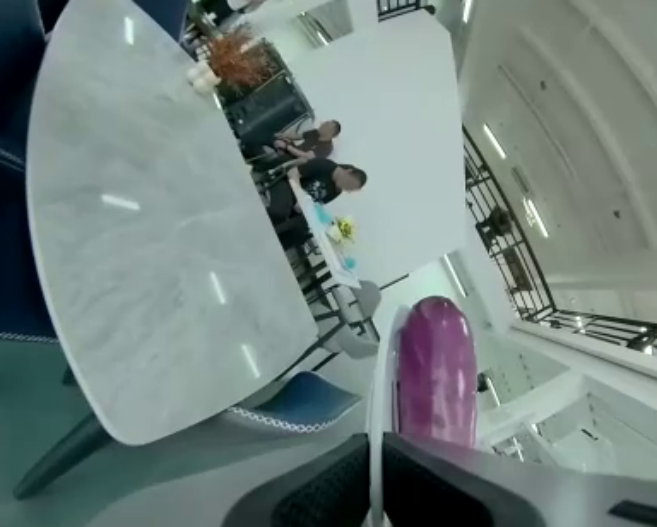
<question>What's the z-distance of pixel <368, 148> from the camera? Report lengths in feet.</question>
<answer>Along the camera's viewing axis, pixel <368, 148> is 11.1 feet out.</answer>
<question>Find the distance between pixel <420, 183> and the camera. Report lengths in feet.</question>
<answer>Measured from the camera, pixel <420, 183> is 10.8 feet away.</answer>
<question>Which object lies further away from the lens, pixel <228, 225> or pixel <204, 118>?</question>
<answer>Of pixel <228, 225> and pixel <204, 118>, the more distant from the viewpoint is pixel <204, 118>.</answer>
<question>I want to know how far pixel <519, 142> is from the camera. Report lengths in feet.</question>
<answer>The distance from the camera to pixel <519, 142> is 18.9 feet.</answer>
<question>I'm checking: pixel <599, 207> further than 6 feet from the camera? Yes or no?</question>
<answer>Yes</answer>
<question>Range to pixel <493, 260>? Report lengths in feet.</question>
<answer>The z-distance from the camera to pixel <493, 260> is 14.5 feet.</answer>
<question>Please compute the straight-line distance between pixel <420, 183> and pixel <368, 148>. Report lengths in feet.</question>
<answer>The distance of pixel <420, 183> from pixel <368, 148> is about 2.7 feet.</answer>
